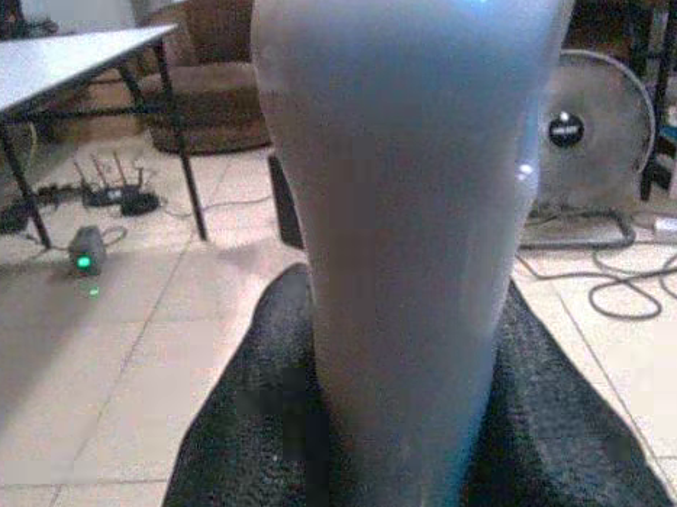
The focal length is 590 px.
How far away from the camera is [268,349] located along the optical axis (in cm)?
6.5

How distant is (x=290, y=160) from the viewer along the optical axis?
0.060 m

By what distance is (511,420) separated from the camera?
0.202ft

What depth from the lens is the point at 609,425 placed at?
6.1 cm

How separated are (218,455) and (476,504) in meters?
0.030

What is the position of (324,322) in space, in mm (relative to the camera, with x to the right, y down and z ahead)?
(-1, 7, 61)

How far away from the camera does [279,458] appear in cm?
5.6

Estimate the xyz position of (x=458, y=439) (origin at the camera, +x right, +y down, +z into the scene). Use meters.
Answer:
(0.013, 0.020, 0.062)

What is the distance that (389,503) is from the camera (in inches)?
2.55

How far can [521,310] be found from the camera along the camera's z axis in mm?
72

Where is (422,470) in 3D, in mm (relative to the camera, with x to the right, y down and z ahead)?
(9, 23, 62)

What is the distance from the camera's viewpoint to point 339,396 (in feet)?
0.204

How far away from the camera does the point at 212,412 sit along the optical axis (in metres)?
0.061
